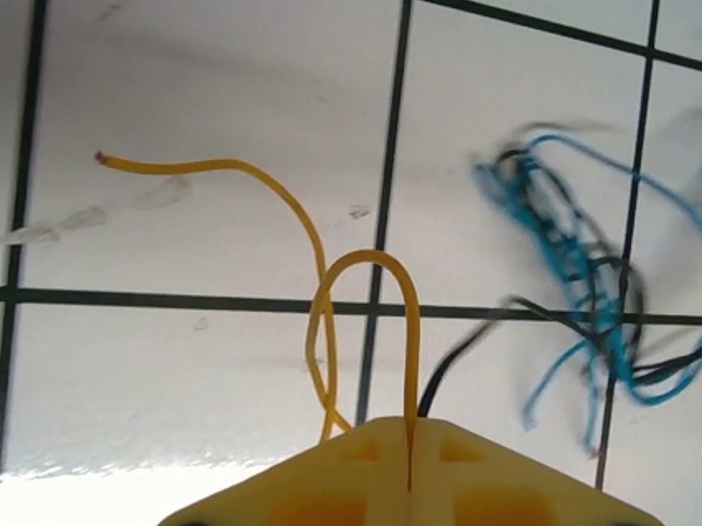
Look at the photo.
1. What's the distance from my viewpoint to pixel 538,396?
Approx. 9.1 in
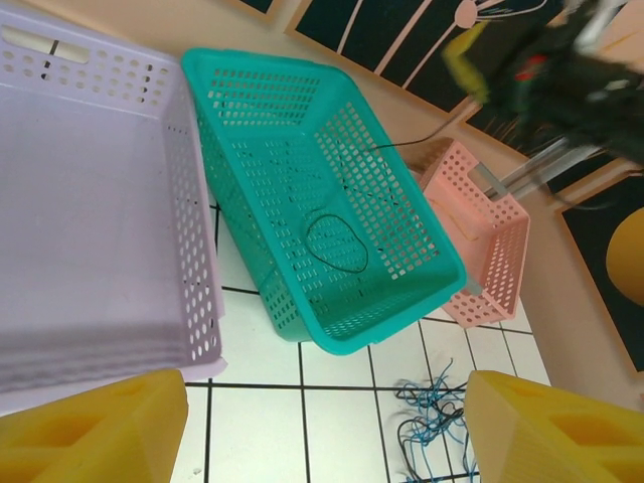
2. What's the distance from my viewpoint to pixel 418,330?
Approx. 21.9 in
